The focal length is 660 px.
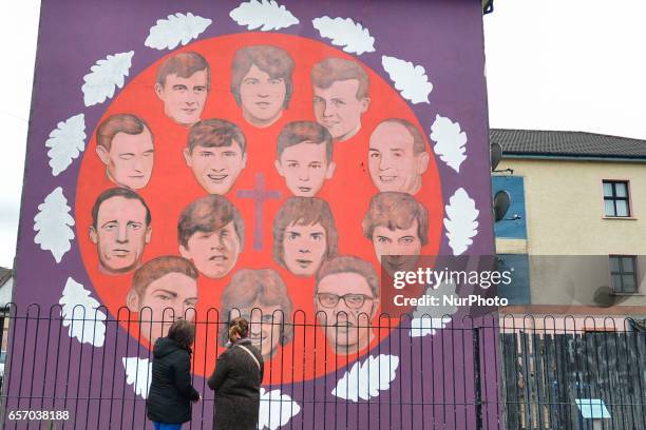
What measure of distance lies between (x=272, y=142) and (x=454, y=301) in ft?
12.0

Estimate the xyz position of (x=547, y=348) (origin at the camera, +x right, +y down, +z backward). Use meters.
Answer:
(3.06, 1.82, -8.98)

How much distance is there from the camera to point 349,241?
32.2 ft

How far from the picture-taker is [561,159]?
26422 mm

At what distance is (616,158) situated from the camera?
27.1 metres

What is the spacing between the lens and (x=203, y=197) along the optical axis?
9.79 meters

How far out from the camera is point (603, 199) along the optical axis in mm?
26391

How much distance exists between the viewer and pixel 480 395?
864 centimetres

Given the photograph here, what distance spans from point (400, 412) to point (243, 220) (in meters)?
3.53

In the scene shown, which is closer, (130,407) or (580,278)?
(130,407)

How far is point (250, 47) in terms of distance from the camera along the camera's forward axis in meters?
10.3

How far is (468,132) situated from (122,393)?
6.42 metres

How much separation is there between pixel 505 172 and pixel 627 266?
606 centimetres

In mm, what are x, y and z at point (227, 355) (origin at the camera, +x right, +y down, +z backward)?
(-890, 1312, -6125)

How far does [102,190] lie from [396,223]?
14.4 ft

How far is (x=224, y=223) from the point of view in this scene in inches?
383

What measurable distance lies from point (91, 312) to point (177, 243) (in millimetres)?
1546

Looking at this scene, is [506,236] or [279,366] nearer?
[279,366]

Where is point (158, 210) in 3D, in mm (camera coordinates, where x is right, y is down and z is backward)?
(-2424, -70, -9711)

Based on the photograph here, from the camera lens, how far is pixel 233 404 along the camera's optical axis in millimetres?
6098

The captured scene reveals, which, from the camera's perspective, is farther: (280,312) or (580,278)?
(580,278)
